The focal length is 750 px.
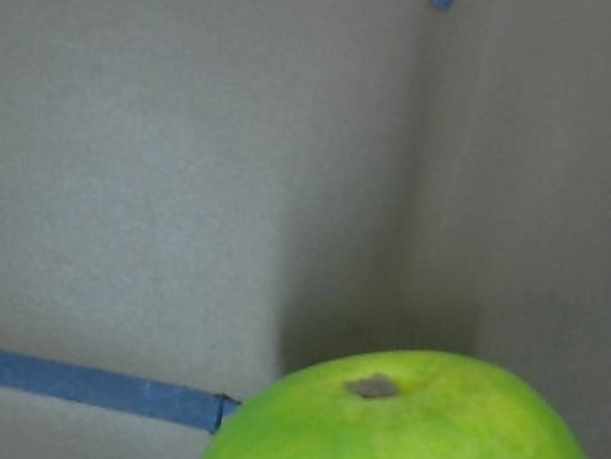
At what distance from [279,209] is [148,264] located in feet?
0.108

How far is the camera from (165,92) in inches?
6.28

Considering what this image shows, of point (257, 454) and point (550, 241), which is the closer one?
point (257, 454)

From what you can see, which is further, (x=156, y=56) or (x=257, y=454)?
(x=156, y=56)

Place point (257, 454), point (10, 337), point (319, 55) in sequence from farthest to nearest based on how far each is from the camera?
point (10, 337) > point (319, 55) > point (257, 454)

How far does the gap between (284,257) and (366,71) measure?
0.044m

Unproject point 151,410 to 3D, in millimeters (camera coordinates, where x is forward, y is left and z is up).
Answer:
(180, 37, -43)

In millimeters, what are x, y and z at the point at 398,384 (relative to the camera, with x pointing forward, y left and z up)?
(143, -18, -30)

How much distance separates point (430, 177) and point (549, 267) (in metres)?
0.032

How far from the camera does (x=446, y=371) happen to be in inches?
5.72

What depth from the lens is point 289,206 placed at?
0.533 feet

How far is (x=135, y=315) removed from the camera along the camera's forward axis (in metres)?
0.174

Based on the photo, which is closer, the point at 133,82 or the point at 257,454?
the point at 257,454

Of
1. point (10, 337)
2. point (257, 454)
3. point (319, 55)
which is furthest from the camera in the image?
point (10, 337)

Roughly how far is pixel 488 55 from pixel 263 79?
0.046 m

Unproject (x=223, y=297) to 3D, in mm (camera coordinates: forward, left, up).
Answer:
(170, 18, -15)

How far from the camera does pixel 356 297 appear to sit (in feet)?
0.544

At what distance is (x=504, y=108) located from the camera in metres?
0.151

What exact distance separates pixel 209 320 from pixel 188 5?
0.069m

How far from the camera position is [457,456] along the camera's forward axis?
0.402 feet

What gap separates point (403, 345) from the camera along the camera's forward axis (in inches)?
6.58

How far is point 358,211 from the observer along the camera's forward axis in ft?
0.527
